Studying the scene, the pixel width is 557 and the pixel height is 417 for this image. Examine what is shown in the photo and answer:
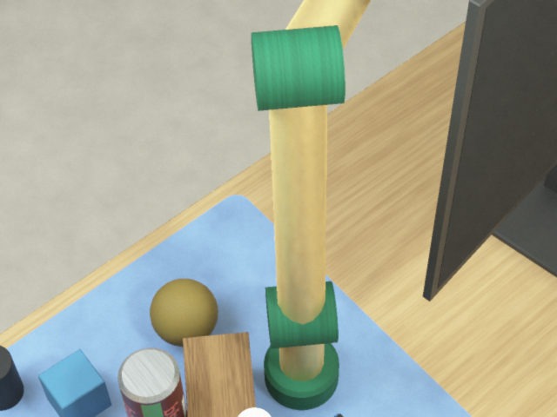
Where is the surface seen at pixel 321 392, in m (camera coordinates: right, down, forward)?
(0.040, 0.172, 1.134)

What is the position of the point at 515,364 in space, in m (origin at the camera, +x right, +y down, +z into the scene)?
(0.231, 0.152, 1.182)

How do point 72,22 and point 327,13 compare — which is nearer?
point 327,13

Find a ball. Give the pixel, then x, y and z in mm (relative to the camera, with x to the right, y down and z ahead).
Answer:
[183, 311], at (-90, 98, 1149)

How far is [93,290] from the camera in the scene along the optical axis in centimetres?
123.7

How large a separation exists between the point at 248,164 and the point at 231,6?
40.1 cm

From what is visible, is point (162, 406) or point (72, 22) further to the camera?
point (72, 22)

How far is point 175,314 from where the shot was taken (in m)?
1.15

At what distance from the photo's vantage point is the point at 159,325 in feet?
3.80

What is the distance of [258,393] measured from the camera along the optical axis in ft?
3.83

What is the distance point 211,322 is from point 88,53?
1320 millimetres

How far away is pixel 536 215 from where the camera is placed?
4.163 feet

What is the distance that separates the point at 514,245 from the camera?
1.25 meters

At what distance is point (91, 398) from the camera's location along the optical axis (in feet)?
3.70

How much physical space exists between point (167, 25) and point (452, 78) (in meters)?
1.13

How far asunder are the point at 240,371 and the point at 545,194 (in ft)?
1.32

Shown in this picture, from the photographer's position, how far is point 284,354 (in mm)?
1107

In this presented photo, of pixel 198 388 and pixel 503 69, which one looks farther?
pixel 198 388
